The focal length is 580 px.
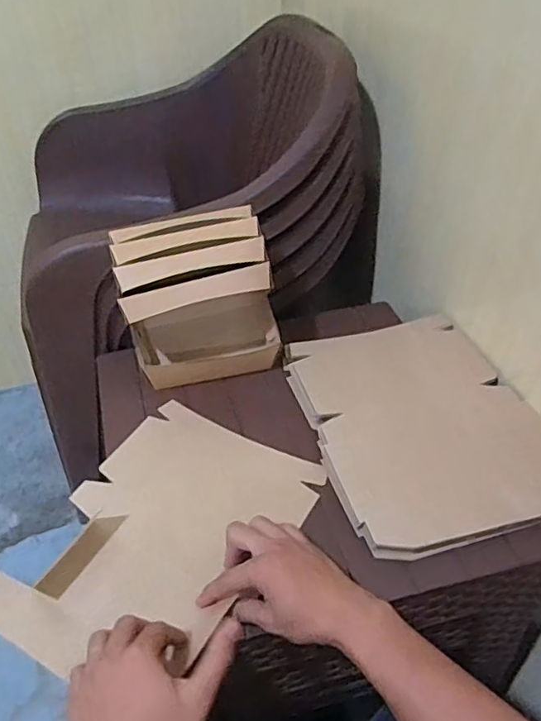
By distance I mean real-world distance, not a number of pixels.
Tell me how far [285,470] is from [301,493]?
3.6cm

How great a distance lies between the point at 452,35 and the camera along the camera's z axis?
744mm

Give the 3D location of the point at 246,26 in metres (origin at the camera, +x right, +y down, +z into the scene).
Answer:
(-0.050, -0.677, 1.212)

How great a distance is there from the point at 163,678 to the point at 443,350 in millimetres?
536

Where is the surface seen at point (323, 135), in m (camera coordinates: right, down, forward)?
(0.069, -0.294, 0.779)

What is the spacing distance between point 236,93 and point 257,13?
0.23m

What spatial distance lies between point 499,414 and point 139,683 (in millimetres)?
493

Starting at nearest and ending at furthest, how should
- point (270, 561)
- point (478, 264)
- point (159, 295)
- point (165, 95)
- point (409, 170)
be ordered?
point (270, 561) < point (159, 295) < point (478, 264) < point (409, 170) < point (165, 95)

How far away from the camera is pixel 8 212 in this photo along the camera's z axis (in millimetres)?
1305

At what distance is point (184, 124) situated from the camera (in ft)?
3.79

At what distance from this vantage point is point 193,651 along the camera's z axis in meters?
0.49

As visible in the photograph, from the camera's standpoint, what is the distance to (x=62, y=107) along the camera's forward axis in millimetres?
1235

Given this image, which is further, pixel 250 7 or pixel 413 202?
pixel 250 7

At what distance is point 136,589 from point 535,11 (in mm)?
699

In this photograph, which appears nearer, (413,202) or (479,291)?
(479,291)

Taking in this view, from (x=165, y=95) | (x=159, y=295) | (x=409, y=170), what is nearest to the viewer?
(x=159, y=295)

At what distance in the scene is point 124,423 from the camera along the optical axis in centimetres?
71.1

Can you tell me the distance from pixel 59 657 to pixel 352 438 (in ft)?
1.26

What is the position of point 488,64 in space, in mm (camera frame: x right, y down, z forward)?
(245, -334, 688)

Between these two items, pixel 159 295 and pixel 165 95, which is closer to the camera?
pixel 159 295

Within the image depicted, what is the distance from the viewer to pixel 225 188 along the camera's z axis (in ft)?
3.85

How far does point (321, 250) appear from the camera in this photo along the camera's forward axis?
88.0cm

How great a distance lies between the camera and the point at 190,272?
69.5 centimetres
